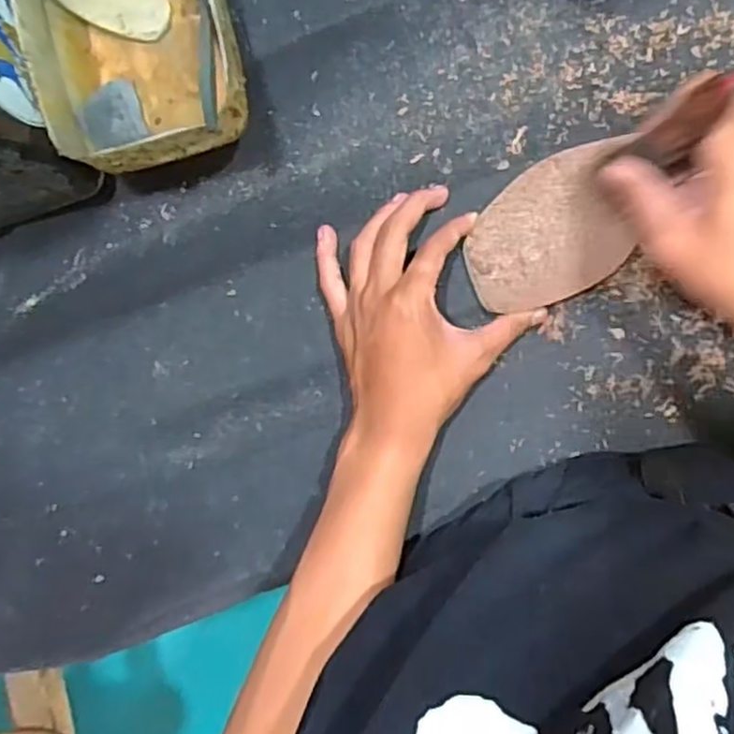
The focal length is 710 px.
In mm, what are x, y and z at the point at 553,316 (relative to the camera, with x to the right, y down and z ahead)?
(127, -34, 476)

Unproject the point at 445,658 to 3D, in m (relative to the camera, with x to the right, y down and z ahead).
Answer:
(0.033, 0.117, 0.299)

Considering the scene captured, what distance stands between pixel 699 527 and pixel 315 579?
0.207 m

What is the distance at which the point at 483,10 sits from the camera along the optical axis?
478mm

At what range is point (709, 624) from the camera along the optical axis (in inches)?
10.34

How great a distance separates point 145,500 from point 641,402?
13.79 inches

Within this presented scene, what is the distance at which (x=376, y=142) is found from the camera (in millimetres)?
513

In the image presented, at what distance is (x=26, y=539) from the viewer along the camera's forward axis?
54.3cm

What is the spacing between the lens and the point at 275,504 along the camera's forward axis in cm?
50.8

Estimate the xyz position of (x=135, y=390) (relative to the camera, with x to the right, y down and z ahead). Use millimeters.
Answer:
(-162, 15, 523)

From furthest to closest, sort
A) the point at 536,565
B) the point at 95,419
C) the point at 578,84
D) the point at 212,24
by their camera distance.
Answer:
the point at 95,419 → the point at 578,84 → the point at 212,24 → the point at 536,565

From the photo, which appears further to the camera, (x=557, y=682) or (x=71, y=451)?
(x=71, y=451)

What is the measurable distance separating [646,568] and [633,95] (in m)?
0.316

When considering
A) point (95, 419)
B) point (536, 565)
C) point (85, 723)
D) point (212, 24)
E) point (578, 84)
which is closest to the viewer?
point (536, 565)

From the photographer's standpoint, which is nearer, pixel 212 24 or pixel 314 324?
pixel 212 24

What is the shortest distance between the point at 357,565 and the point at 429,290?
165mm

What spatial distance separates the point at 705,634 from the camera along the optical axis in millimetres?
259

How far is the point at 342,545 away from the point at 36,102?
32.5 cm

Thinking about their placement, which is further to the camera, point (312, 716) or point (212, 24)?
point (212, 24)

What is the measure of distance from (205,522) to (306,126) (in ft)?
0.961

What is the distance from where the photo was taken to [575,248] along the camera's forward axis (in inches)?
17.87

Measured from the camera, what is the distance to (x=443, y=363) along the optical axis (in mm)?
439

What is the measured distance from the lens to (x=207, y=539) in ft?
1.699
